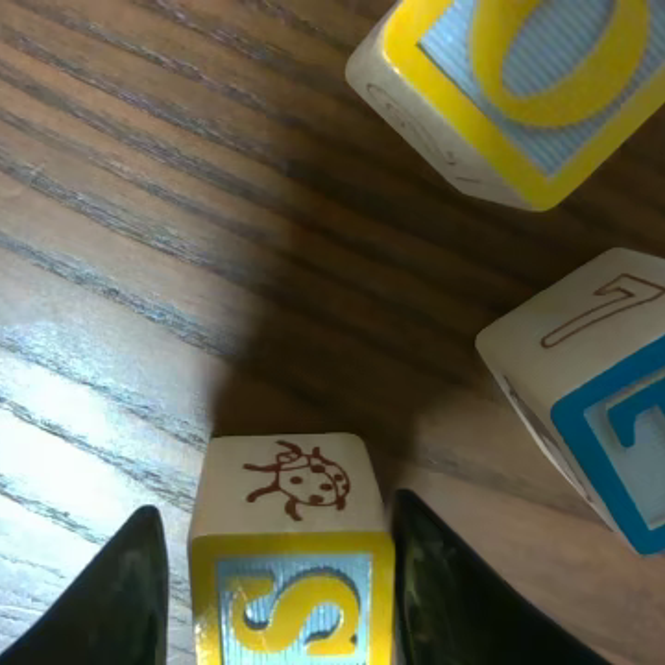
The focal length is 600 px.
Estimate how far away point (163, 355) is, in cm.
11.0
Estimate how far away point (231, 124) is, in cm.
9.8
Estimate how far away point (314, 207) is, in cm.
10.2
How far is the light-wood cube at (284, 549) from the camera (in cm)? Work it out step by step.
Physical size ≈ 2.9 cm
Endpoints: (189, 549), (392, 549)
Size in the image = 392 - 189 = 203 px
Distance = focal length · physical size / size in the image = 600 · 2.9 / 203 = 8.6 cm
